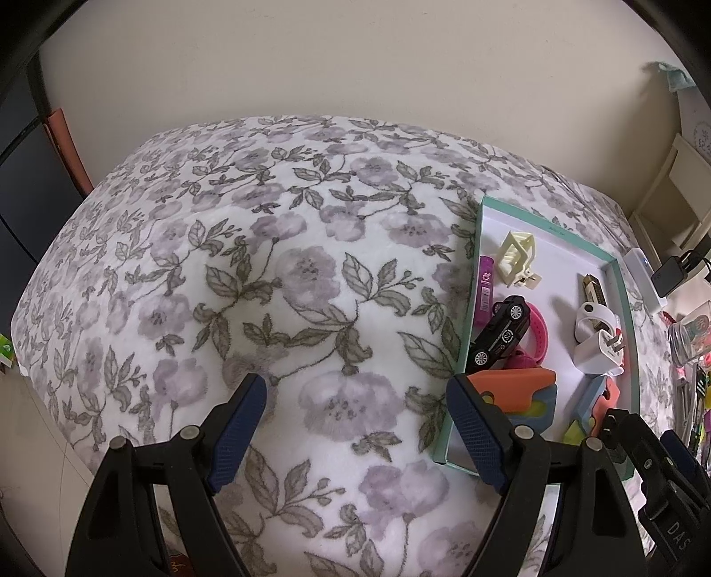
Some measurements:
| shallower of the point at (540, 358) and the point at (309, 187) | the point at (540, 358) |
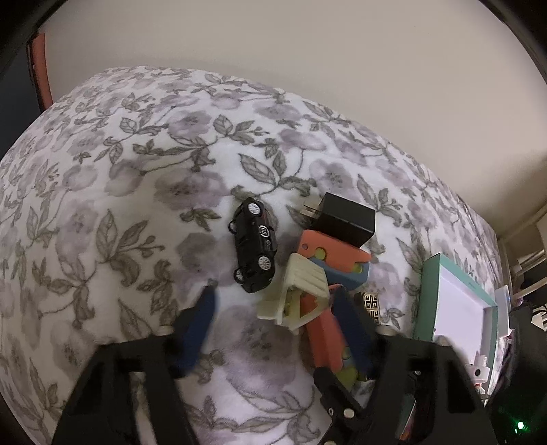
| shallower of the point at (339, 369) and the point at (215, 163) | the point at (339, 369) |
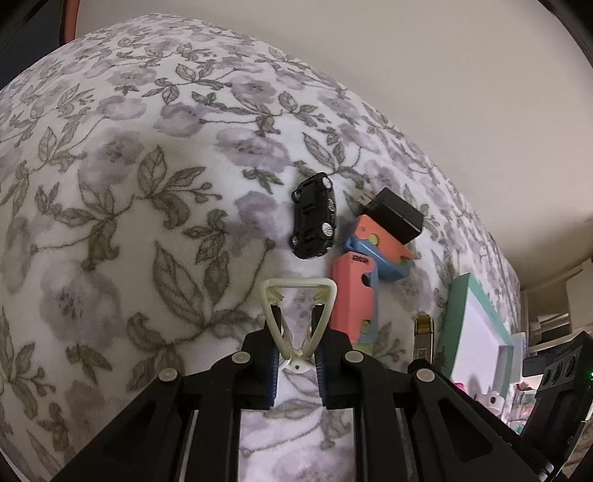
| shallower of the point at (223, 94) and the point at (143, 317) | the point at (143, 317) |
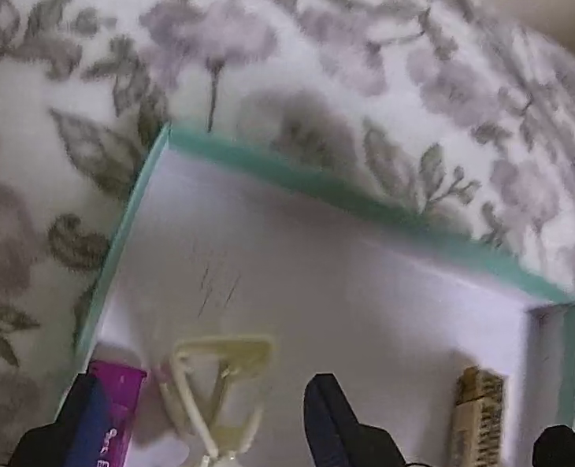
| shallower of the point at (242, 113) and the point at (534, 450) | the point at (534, 450) |
